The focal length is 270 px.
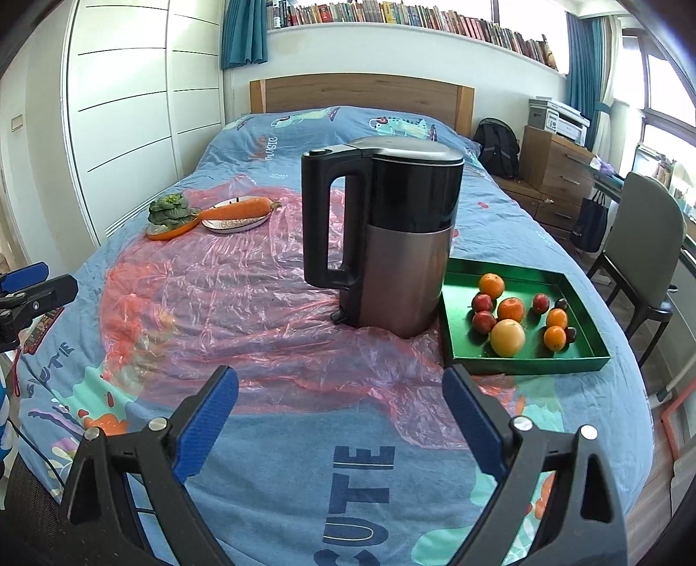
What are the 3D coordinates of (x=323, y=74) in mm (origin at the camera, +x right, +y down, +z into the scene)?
(-108, -1450, 1342)

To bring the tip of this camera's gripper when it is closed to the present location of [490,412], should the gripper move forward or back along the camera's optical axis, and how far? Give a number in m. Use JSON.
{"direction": "back", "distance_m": 0.056}

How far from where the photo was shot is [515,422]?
0.064m

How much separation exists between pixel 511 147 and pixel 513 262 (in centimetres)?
146.3

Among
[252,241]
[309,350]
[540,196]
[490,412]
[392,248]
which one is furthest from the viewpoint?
[540,196]

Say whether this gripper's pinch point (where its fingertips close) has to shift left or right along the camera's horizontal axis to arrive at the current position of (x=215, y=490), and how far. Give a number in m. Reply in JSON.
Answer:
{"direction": "left", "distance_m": 0.122}

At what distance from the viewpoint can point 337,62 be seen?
4.262 ft

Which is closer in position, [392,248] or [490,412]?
[490,412]

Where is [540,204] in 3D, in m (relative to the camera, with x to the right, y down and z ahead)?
(1.313, -0.572, 1.315)

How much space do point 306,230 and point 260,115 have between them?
155.4 cm

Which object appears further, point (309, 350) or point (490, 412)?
point (309, 350)

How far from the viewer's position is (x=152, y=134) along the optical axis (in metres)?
0.970

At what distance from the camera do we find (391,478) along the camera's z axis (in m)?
0.205

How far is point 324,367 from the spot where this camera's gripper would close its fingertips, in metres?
0.176

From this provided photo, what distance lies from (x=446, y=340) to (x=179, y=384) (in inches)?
13.32

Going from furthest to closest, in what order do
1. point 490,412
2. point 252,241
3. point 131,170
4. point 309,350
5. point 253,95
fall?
point 253,95, point 131,170, point 252,241, point 309,350, point 490,412

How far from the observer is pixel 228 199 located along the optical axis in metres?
0.705

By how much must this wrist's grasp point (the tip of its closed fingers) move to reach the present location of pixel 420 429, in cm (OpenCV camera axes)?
(8.0, 10.1, 10.6)

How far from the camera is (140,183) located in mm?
1005

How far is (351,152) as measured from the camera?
211 millimetres

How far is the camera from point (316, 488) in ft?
0.659

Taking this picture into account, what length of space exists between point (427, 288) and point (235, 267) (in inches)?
12.88

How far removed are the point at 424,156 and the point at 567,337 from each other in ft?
1.160

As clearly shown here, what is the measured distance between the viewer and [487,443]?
0.219 ft

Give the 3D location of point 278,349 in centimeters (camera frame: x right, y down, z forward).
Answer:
(-7.6, 7.1, 32.2)

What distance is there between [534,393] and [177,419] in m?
0.363

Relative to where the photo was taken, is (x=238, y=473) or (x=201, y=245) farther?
(x=201, y=245)
